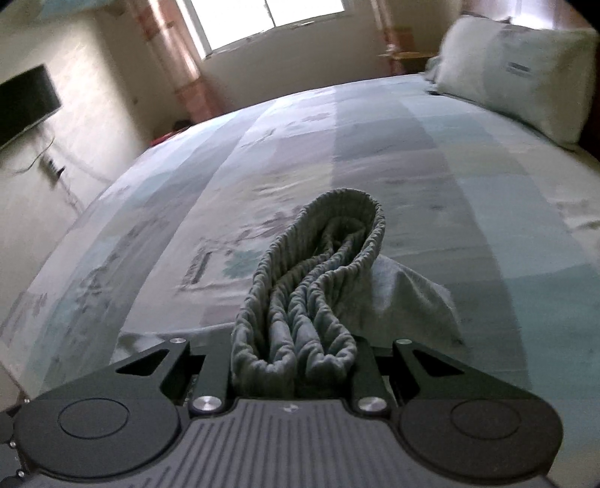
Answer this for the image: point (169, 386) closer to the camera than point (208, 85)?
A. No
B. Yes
B.

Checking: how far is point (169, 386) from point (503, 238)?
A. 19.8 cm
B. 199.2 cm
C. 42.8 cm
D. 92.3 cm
C.

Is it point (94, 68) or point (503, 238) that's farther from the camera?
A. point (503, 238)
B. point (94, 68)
B.

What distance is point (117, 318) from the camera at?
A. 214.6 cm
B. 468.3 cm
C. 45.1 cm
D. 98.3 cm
C.

